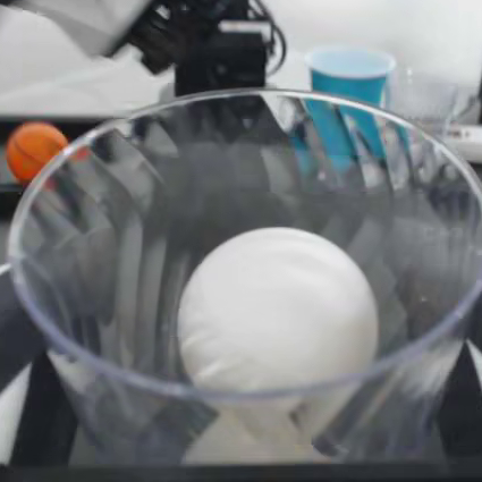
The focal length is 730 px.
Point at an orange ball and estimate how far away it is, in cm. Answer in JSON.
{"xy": [34, 142], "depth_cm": 70.6}
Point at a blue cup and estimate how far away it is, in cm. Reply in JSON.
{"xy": [349, 73], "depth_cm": 74.7}
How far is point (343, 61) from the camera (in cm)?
76.4
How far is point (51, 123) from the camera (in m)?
0.84
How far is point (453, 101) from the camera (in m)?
0.74
